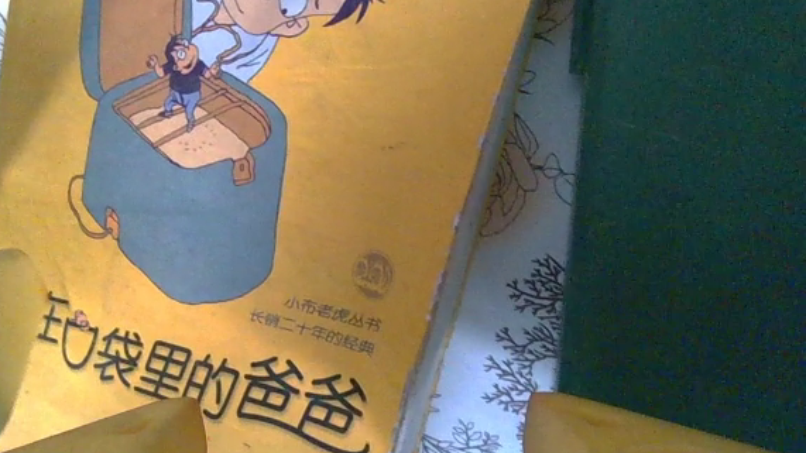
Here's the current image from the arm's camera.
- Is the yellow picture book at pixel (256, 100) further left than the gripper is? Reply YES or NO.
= YES
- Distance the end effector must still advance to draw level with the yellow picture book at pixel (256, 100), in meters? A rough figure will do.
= 0.05
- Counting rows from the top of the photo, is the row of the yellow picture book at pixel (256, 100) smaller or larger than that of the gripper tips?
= smaller
